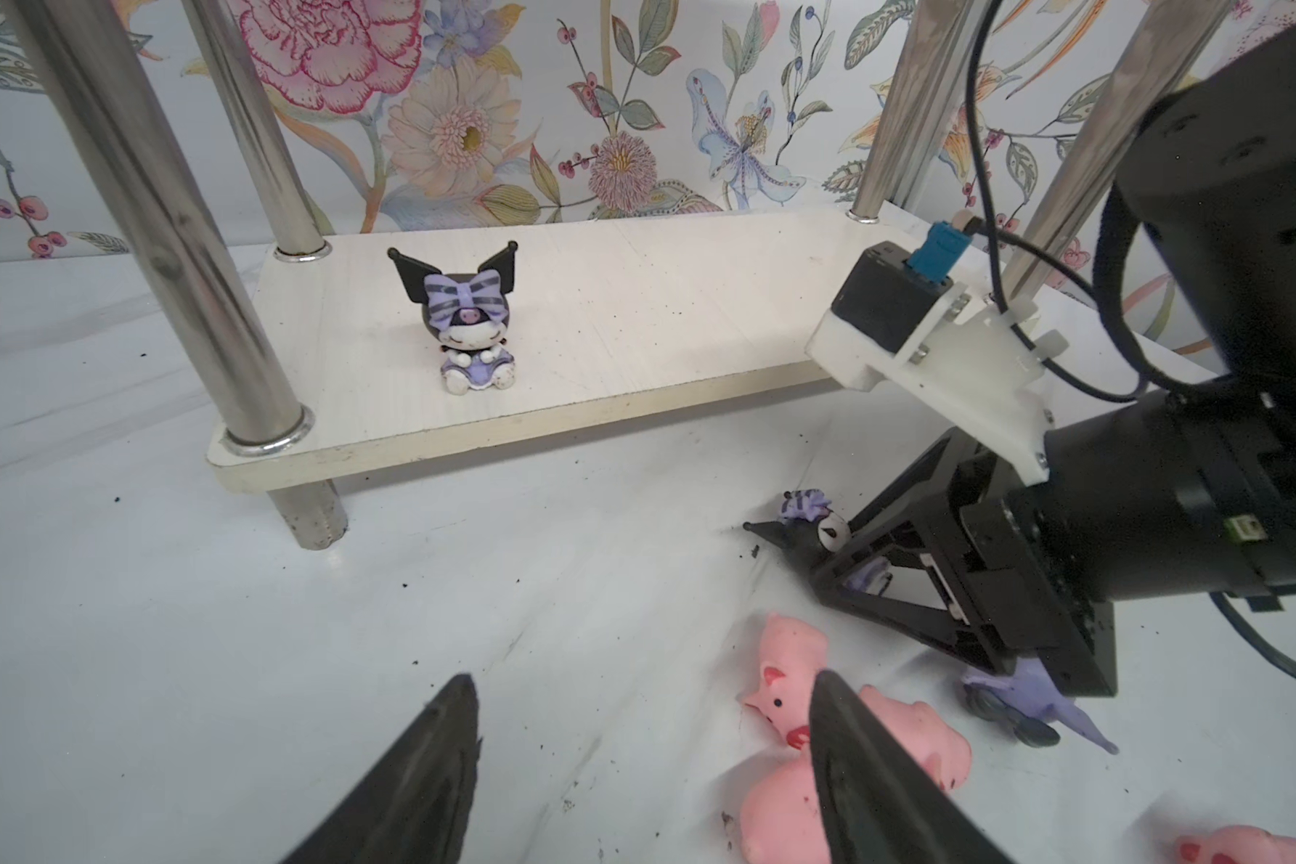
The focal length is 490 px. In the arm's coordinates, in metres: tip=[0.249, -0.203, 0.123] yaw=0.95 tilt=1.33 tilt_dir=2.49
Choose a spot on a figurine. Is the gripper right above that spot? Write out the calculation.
Figurine: at (461, 300)
Spot straight below the gripper: (602, 852)
Offset right in the image ~ -0.072 m
Offset up in the image ~ 0.145 m
Image right, in the arm's axes = (cos(yaw), sin(yaw)) = (cos(0.95), sin(0.95)) = (0.582, 0.813)
Image up, in the arm's axes = (-sin(yaw), cos(yaw)) = (-0.813, 0.582)
Move = offset right * image right + offset up * image up = -0.072 * (0.582, 0.813) + 0.145 * (-0.813, 0.582) = (-0.160, 0.026) m
Target = tip + move = (0.249, -0.203) + (-0.160, 0.026) = (0.089, -0.177) m
Distance to move = sqrt((-0.160)**2 + 0.026**2) = 0.162 m
Lined up (within 0.02 m)? 0.162 >= 0.02, so no
